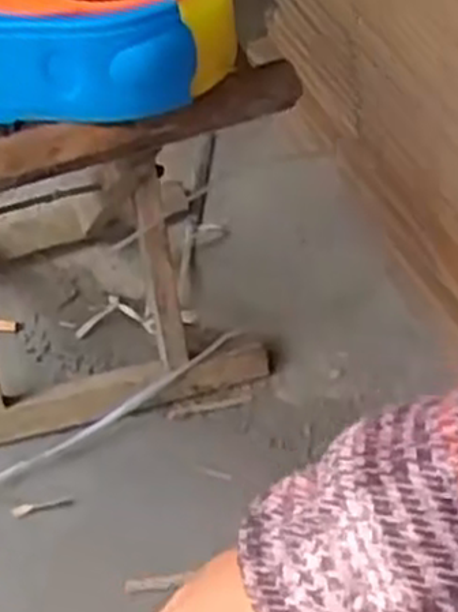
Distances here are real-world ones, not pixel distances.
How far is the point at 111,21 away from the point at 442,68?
25.9 cm

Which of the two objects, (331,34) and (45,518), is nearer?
(45,518)

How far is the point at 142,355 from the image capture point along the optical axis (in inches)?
31.64

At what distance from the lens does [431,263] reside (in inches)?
30.38

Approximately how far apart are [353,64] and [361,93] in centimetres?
2.2

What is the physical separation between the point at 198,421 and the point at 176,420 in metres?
0.02

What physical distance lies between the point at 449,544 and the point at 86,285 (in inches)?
22.50

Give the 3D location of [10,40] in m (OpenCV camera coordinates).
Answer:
(-0.115, -0.138, 0.532)

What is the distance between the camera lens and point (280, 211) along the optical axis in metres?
0.84

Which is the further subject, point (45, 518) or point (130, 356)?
point (130, 356)

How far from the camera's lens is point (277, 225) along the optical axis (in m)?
0.85

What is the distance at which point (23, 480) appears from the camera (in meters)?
0.73

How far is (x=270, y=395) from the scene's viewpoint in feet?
2.56

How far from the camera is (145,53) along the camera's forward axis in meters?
0.53

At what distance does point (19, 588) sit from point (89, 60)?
0.36 metres

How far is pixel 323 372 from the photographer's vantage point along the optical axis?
79.7 cm

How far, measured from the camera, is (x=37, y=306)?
2.692 ft

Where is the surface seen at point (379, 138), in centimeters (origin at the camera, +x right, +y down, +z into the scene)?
(11.2, -12.5, 78.2)

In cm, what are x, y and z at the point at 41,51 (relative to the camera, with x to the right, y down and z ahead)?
(-9.8, -13.2, 53.3)

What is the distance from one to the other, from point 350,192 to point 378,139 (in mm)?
55
